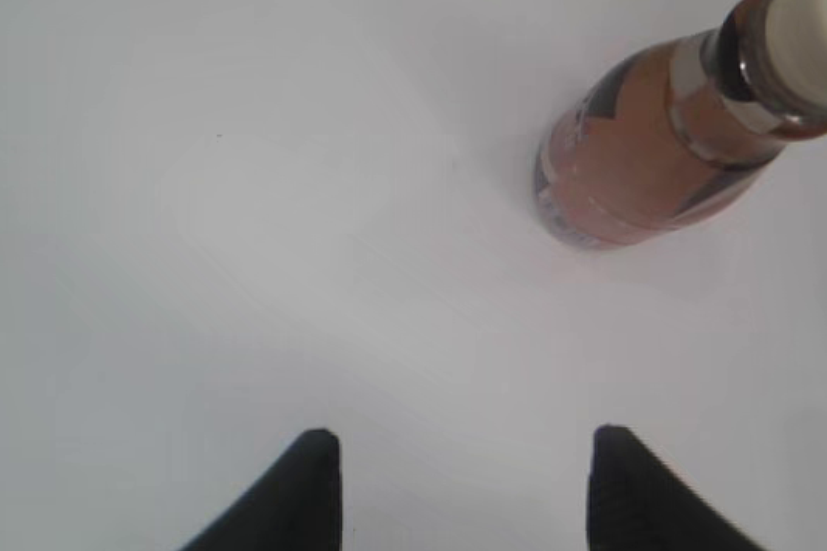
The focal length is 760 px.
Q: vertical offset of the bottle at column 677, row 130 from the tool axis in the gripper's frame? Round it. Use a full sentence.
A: The up/down move of the end effector in its own frame that lines it up with the bottle at column 677, row 130 is 4 cm up.
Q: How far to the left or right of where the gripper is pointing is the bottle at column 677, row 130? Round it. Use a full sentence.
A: For the fingers to line up with the bottle at column 677, row 130, the hand should shift 6 cm right.
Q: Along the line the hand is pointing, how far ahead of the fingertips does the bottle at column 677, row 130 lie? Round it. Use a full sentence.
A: Along the tool axis, the bottle at column 677, row 130 sits beyond the tool tip by 10 cm.
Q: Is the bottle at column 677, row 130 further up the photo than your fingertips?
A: Yes.
